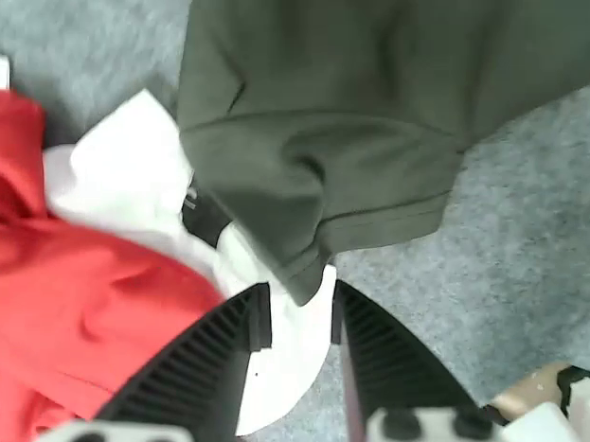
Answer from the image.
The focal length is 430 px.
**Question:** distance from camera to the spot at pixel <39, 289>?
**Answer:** 0.166 metres.

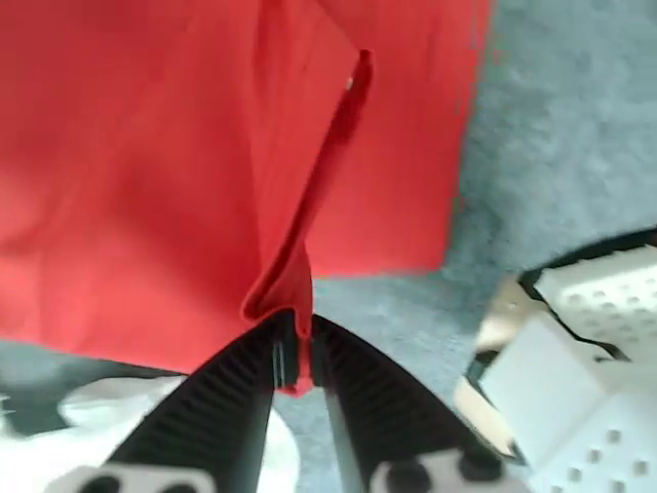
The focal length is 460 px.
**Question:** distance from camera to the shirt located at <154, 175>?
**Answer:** 0.156 metres.

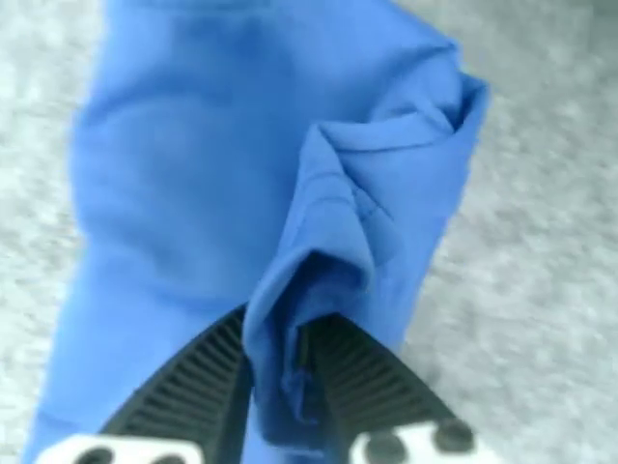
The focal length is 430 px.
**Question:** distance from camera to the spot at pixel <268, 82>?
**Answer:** 0.138 metres.

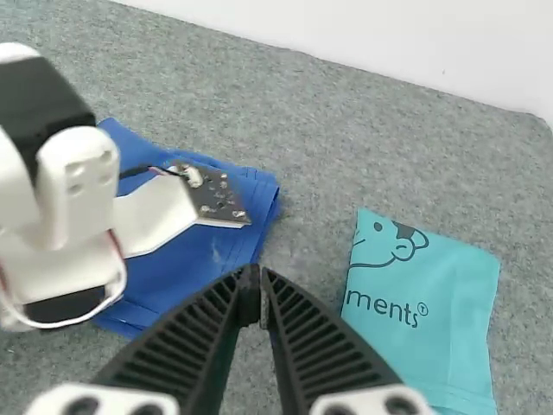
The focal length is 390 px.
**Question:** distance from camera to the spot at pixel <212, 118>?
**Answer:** 0.418 metres.

